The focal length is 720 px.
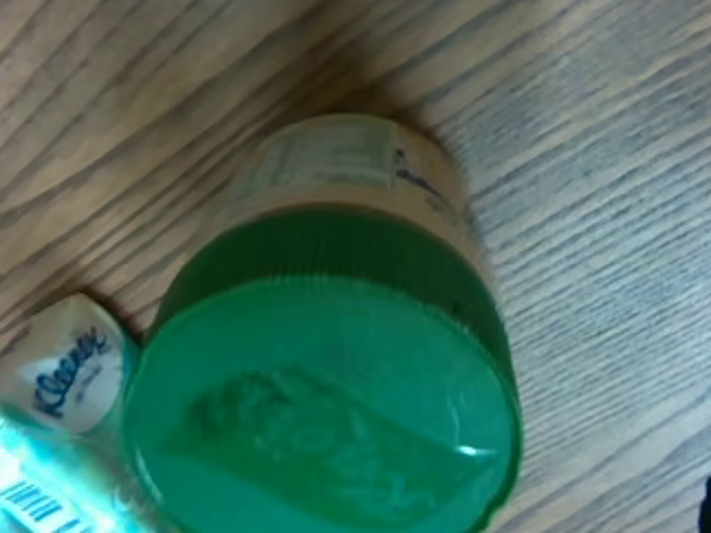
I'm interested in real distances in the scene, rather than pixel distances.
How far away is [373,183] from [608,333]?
106mm

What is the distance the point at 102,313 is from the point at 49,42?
7.3cm

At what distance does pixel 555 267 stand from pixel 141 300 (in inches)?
4.58

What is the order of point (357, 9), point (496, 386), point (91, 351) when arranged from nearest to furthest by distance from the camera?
point (496, 386) → point (357, 9) → point (91, 351)

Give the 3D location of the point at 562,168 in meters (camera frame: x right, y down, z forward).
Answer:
(0.053, -0.025, 0.180)

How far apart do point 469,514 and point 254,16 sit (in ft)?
0.387

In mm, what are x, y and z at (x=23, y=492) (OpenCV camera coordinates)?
(-79, 53, 172)

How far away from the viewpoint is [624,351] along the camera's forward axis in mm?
205

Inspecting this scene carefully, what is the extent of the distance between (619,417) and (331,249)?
145mm

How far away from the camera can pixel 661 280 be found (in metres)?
0.194

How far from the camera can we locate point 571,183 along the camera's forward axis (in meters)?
0.182

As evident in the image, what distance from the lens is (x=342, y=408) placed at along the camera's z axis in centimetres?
11.5

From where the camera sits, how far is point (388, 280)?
104mm

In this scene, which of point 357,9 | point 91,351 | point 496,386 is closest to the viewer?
point 496,386

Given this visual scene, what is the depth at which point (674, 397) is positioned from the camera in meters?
0.212

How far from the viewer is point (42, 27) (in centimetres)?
17.0

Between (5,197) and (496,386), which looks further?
(5,197)

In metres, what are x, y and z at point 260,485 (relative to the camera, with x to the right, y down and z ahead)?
(-0.016, 0.037, 0.123)

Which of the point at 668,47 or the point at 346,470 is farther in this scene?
the point at 668,47

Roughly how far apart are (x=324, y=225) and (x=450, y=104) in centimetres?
7.4

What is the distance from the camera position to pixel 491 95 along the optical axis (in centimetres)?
17.2

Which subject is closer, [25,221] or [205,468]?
[205,468]

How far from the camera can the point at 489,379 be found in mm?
110
